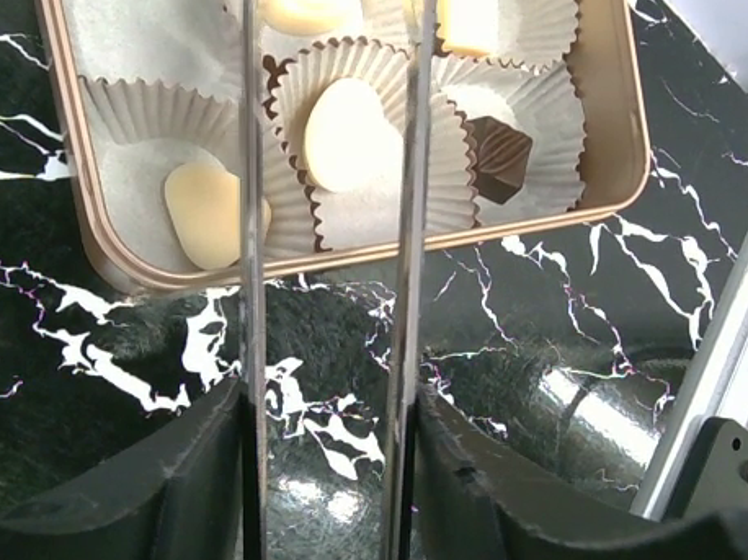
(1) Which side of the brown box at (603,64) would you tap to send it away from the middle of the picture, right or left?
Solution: left
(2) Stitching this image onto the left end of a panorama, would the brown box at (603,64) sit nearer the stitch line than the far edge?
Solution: yes
